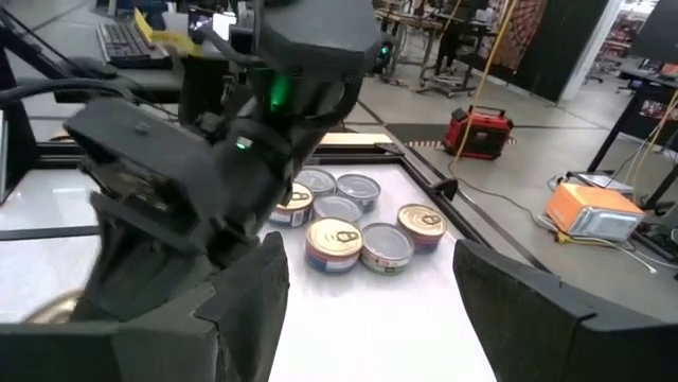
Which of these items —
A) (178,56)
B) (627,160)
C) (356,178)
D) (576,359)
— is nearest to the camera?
(576,359)

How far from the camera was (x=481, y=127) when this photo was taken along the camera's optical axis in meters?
2.923

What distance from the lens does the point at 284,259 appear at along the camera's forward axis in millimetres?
95

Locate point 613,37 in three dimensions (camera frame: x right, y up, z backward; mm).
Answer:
(4026, 2294, -5053)

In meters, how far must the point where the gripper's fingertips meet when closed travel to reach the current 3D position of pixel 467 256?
0.028

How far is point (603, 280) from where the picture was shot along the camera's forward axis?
6.435 ft

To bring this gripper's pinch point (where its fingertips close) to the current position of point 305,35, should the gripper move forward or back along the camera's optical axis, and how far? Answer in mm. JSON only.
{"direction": "forward", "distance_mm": 53}

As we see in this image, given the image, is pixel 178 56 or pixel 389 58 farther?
pixel 389 58

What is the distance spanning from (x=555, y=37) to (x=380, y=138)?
547.8 cm

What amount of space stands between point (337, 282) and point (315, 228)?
86 millimetres

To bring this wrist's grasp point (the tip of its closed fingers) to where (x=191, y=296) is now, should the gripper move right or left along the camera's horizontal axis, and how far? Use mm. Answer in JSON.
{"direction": "left", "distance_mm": 40}

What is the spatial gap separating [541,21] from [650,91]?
3.343 m

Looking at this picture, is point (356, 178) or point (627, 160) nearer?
point (356, 178)

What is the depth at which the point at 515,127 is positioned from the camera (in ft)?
13.110

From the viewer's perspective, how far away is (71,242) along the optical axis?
47.2 centimetres

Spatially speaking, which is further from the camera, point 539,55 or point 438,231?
point 539,55

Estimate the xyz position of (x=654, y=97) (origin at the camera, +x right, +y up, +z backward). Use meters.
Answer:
(2.173, 0.663, -2.375)

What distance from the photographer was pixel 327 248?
48.2 cm

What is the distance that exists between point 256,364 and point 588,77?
6.884m

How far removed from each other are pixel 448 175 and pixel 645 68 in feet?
5.408

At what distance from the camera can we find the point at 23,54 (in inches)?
19.47

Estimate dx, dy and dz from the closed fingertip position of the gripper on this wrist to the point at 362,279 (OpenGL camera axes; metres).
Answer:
(0.018, -0.109, -0.391)

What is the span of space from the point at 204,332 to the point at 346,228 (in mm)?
477

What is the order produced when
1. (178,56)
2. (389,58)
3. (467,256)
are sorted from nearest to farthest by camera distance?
(467,256)
(178,56)
(389,58)

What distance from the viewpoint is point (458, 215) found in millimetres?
668

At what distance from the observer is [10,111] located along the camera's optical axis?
0.524 m

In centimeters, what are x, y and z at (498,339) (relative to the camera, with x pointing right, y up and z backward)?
(3.7, -3.5, -8.2)
